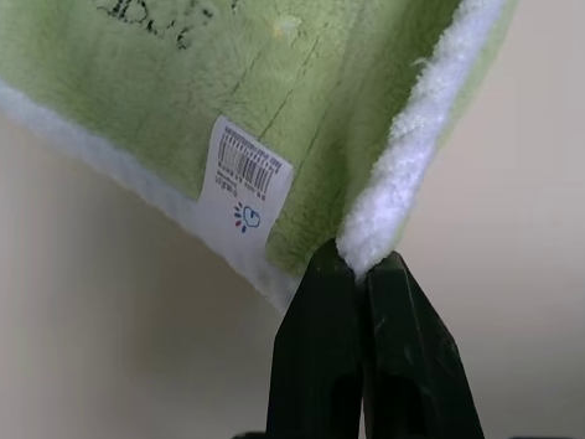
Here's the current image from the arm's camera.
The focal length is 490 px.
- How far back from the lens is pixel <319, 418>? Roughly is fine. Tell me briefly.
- Roughly 70 millimetres from the viewpoint.
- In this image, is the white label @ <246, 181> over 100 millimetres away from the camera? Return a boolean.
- true
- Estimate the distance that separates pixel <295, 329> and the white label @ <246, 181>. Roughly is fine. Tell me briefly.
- About 71 millimetres.
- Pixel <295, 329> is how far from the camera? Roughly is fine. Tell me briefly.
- 86 millimetres, roughly.
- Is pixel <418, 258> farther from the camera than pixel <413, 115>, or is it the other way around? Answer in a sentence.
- The more distant is pixel <418, 258>.
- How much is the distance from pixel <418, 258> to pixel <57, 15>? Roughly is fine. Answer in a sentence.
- They're about 156 millimetres apart.
